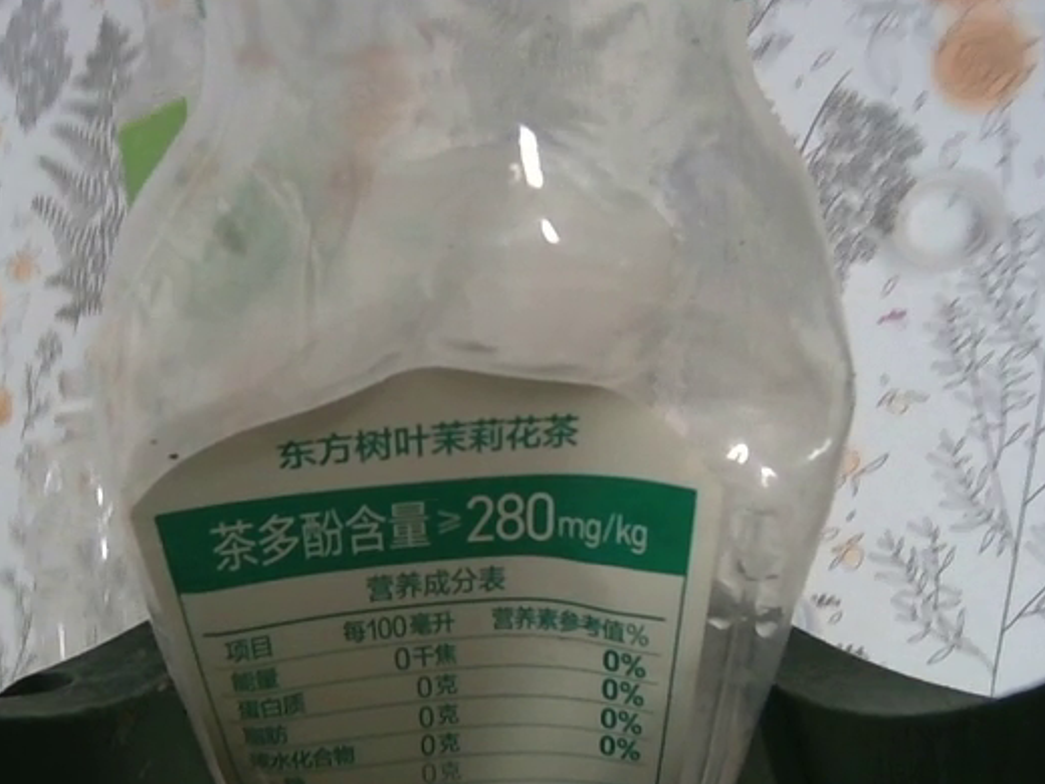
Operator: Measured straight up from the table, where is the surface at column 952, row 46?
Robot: Approx. 0.0 cm
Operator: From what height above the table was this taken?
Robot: Approx. 31.1 cm
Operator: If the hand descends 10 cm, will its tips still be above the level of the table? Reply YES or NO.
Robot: YES
